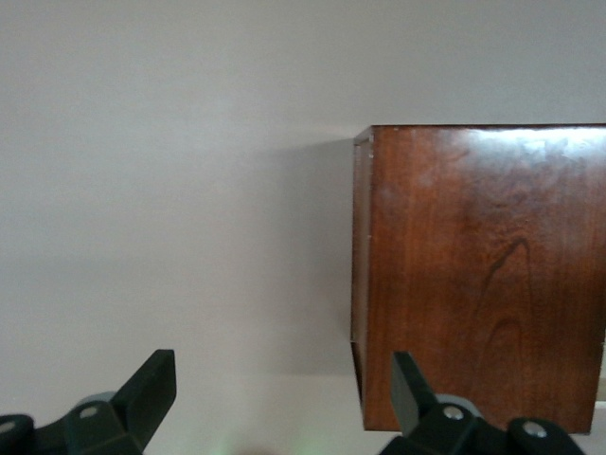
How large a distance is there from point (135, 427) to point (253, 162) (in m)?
0.500

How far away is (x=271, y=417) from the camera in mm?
667

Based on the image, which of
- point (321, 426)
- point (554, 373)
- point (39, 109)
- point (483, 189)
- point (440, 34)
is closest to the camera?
point (483, 189)

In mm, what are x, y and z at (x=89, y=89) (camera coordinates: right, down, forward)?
(-343, -225, 576)

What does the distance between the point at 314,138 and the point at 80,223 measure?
1.373 ft

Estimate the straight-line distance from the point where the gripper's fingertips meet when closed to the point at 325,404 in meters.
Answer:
0.553

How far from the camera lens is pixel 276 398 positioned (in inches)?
25.95

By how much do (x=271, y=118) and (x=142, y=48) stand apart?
225mm

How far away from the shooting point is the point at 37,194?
61.1 centimetres

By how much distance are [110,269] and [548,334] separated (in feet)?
2.121

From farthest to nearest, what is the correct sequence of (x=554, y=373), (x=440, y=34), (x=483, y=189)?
(x=440, y=34) → (x=554, y=373) → (x=483, y=189)

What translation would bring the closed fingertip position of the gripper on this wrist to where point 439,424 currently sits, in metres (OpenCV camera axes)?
(0.047, -0.010, -0.065)

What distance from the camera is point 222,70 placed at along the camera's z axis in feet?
1.846

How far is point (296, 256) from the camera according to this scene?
60.9cm

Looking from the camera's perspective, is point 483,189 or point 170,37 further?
point 170,37

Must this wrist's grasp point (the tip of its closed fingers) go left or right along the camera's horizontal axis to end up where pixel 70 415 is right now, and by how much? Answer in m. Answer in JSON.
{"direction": "left", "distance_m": 0.062}

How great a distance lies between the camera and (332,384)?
0.649 meters

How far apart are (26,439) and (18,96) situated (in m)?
0.675

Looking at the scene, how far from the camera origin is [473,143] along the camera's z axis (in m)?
0.362

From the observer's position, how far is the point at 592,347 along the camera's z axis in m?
0.395

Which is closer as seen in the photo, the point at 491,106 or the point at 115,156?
the point at 491,106

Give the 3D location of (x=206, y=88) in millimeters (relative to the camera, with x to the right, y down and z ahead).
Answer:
(-154, -222, 569)

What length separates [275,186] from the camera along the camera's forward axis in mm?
591

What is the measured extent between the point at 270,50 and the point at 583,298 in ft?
1.699

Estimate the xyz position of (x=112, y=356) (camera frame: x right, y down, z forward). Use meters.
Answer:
(-0.351, 0.227, 0.660)

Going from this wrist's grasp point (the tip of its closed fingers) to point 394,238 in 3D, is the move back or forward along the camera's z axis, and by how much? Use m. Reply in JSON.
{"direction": "forward", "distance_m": 0.218}

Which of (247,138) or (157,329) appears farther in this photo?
(157,329)
